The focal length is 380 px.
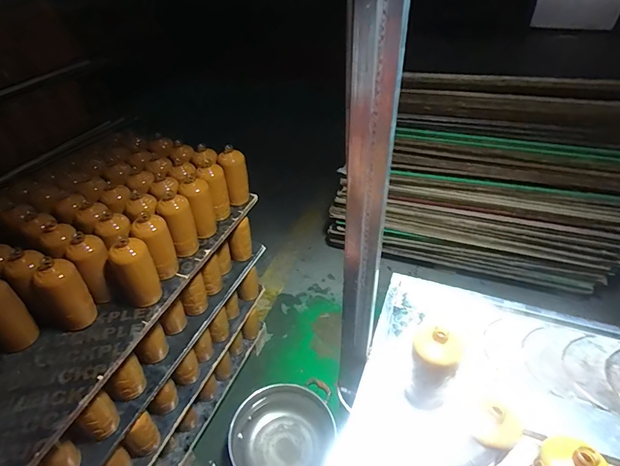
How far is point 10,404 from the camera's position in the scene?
0.70 metres

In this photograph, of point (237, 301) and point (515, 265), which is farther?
point (515, 265)

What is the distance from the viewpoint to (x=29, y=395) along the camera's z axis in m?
0.72

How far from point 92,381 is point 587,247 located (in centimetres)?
177.5

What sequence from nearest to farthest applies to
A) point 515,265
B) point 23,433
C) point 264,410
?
point 23,433 → point 264,410 → point 515,265

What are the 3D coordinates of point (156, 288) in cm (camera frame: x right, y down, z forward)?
(-37.9, 13.7, 92.3)

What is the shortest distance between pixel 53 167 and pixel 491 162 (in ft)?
4.94

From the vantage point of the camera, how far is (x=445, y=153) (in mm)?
1556

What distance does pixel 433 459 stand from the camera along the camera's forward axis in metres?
0.91

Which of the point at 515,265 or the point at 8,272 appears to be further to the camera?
the point at 515,265

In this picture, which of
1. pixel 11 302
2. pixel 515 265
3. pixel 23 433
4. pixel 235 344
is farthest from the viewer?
pixel 515 265

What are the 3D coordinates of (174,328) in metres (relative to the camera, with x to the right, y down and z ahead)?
(-0.378, 0.266, 1.043)

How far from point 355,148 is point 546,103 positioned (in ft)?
3.74

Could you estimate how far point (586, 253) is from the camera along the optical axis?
1616mm

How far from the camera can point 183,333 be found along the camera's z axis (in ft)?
3.53

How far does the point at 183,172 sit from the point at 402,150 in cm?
88.9

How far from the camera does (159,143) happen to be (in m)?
1.20

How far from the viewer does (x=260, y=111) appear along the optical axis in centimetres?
139.1

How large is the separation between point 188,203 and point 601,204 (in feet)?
4.81

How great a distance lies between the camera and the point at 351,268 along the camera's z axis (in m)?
0.67

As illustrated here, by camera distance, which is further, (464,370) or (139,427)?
(139,427)

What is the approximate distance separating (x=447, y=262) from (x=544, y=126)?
71.1cm

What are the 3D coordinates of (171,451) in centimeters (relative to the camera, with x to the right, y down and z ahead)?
(-43.8, 68.9, 117.5)
